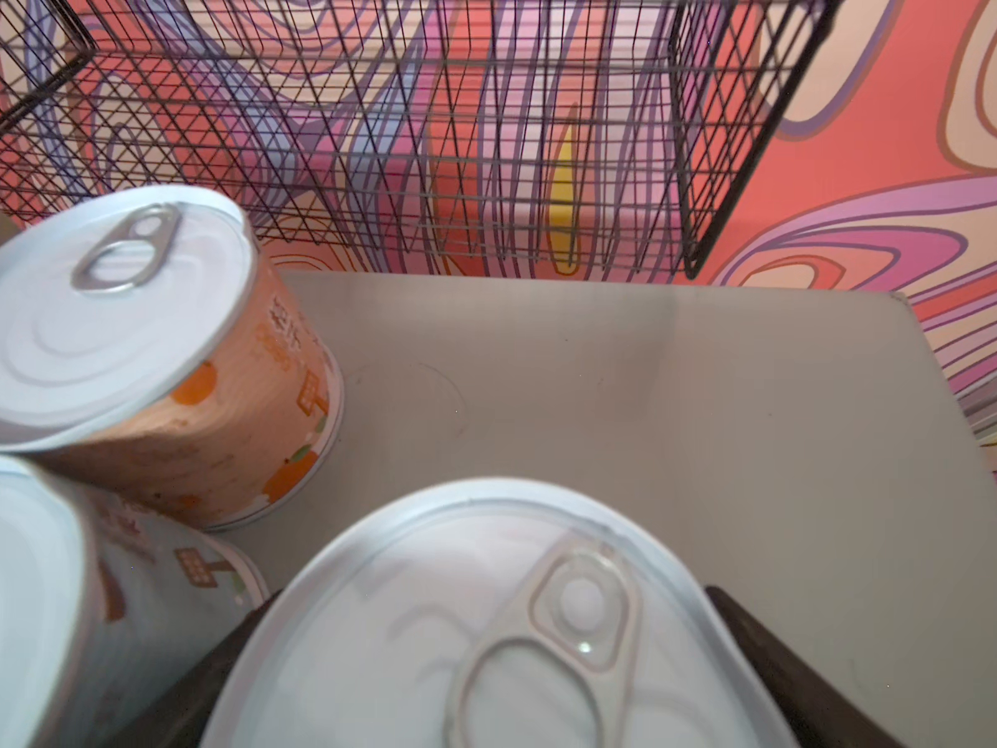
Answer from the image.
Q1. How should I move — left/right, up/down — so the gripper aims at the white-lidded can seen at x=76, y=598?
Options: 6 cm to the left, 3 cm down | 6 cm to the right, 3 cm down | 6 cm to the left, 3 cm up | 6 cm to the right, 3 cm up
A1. 6 cm to the left, 3 cm up

